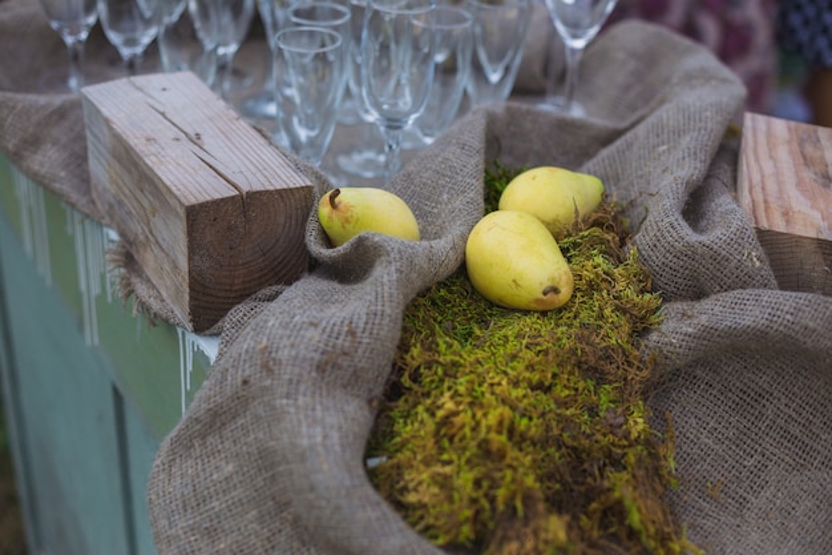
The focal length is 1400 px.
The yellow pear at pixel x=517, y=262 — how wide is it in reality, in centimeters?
6.4 cm
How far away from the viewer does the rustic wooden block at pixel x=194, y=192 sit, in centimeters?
96.0 cm
